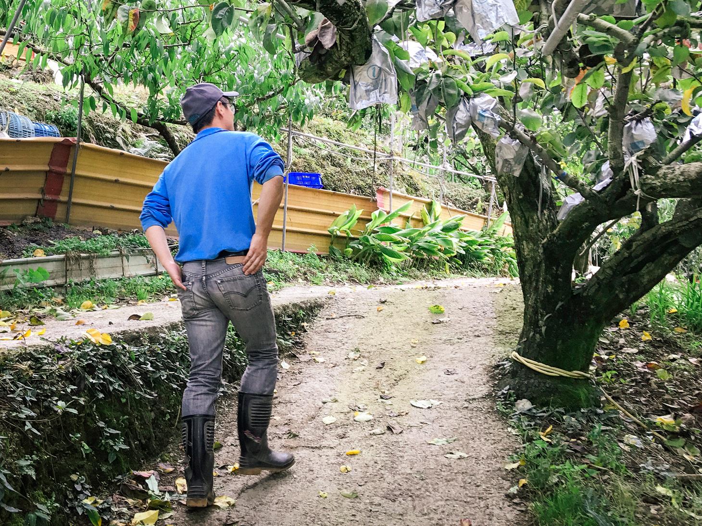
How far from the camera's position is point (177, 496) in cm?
295

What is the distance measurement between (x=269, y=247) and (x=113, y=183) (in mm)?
2664

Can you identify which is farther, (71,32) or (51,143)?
(51,143)

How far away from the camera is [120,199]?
727 cm

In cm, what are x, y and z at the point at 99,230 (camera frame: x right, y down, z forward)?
(-292, -38, 700)

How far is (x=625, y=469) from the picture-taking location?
125 inches

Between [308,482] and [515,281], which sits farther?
[515,281]

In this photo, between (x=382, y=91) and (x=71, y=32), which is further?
(x=71, y=32)

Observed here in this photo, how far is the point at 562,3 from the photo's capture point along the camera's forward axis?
2414mm

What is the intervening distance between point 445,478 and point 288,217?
6.45 meters

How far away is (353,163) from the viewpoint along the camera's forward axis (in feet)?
42.4

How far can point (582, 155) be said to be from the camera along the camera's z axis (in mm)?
5320

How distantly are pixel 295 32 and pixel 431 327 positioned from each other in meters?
3.31

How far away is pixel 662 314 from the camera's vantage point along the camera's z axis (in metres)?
5.44

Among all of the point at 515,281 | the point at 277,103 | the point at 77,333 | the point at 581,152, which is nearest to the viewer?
the point at 77,333

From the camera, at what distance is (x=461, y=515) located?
285cm

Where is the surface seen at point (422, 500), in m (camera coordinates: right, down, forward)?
(0.35, 1.17, 2.97)

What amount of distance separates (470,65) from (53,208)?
5.57 meters

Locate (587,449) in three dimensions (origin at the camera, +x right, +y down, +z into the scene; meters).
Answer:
(1.35, 1.07, 3.44)

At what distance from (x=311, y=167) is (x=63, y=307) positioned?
24.6 ft

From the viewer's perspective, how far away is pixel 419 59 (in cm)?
259

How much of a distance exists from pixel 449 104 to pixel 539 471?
1.91m

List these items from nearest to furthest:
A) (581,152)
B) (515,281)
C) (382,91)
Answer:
1. (382,91)
2. (581,152)
3. (515,281)
